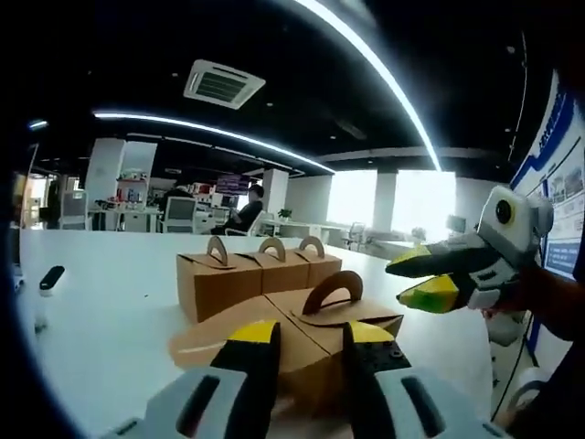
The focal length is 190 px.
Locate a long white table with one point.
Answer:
(110,311)

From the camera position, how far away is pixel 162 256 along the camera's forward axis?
1.474 ft

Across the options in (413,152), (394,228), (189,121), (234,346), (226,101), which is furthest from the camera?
(394,228)

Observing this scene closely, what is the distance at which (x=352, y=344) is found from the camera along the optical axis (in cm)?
8.7

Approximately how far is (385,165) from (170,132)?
5.287m

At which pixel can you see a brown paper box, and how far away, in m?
[294, 310], 0.138 m

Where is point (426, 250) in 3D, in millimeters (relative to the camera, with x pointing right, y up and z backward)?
(113, -13, -158)

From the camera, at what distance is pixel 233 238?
997mm

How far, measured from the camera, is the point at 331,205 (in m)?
5.282

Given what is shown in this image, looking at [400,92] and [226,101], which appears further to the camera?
[226,101]

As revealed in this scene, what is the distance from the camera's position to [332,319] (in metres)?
0.129

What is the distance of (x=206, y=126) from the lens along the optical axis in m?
2.906

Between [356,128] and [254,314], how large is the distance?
3668 millimetres

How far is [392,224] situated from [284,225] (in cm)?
261.4

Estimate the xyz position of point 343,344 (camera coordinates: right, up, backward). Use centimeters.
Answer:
(2.2, -6.7, -10.4)

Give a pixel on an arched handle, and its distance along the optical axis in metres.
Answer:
[334,285], 0.144 metres

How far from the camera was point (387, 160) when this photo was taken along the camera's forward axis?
408.2 centimetres

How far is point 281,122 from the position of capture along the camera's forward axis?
306.9 cm

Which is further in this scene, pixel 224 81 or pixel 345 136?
pixel 345 136

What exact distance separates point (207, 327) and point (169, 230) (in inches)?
101.44
